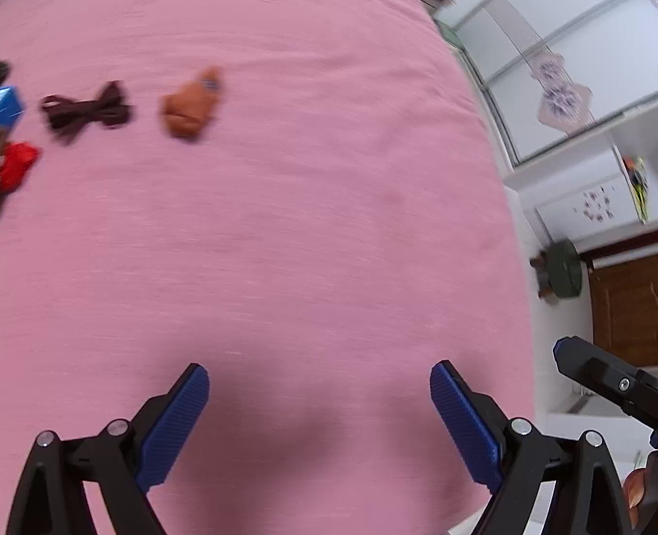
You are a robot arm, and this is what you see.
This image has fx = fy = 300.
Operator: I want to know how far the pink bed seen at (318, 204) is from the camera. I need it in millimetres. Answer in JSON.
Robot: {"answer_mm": 280}
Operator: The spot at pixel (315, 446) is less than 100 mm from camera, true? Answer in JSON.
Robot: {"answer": false}
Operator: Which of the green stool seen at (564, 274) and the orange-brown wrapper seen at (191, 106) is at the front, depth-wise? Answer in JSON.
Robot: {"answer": "orange-brown wrapper"}
